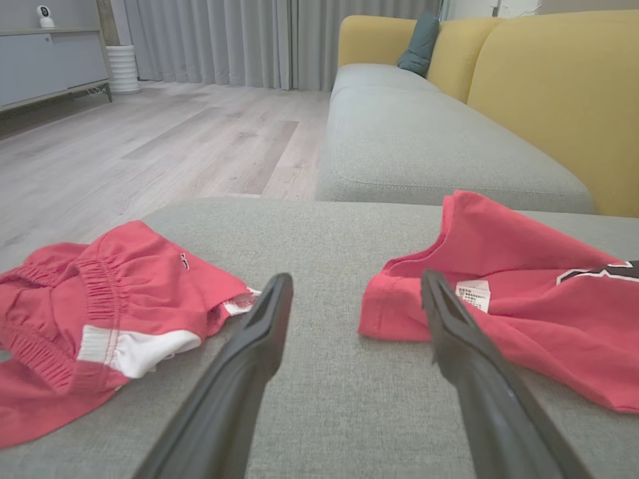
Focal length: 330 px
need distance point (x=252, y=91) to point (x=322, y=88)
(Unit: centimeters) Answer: approximately 74 centimetres
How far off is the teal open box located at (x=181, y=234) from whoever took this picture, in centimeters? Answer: I can't find the teal open box in this picture.
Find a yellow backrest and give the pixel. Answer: (x=627, y=100)
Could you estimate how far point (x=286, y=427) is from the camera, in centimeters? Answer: approximately 18 centimetres
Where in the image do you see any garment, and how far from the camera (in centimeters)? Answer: (x=568, y=320), 22 centimetres
